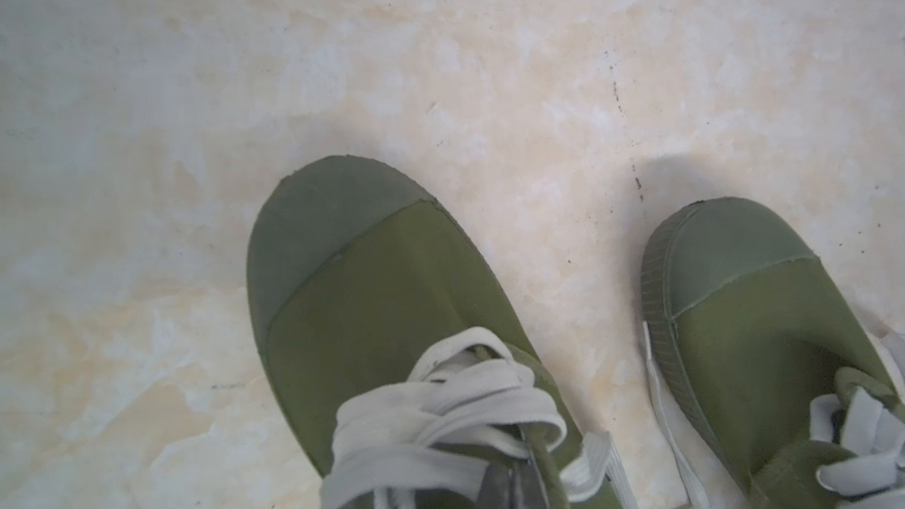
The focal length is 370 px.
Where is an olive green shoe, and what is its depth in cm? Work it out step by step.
Position in the image: (769, 361)
Endpoints: (718, 457), (878, 354)
Size in the image = √((878 − 718)² + (457 − 354)²) = 190 px
Actual size ≈ 9.2 cm
Distance from the camera = focal length × actual size ÷ size in the image = 370 × 9.2 ÷ 190 = 17.9 cm
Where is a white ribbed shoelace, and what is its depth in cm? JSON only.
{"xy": [461, 393], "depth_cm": 11.0}
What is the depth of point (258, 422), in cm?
16.9
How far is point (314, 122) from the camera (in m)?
0.185
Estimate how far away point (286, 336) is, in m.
0.143
